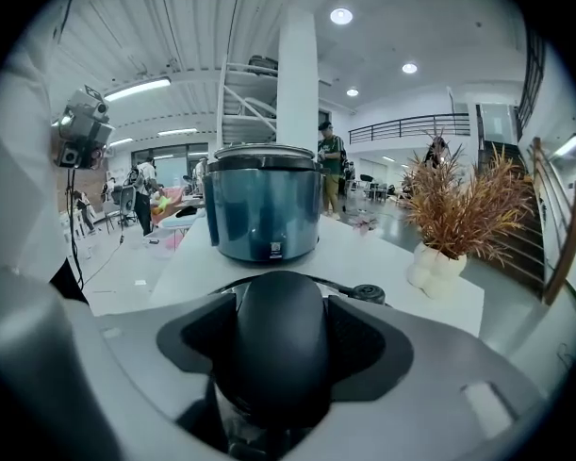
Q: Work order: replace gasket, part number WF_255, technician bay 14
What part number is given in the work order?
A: WF_255
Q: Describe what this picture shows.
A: A wide-angle view past a grey and black gripper shows a blue-green cooker and a vase of dried foliage on a white table, with people in a large bright room behind.
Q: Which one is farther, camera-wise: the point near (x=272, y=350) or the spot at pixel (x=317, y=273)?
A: spot at pixel (x=317, y=273)
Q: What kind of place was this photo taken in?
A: It was taken in a large, bright indoor workspace with white walls and a staircase.
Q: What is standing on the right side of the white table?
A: A white vase of dried brown foliage
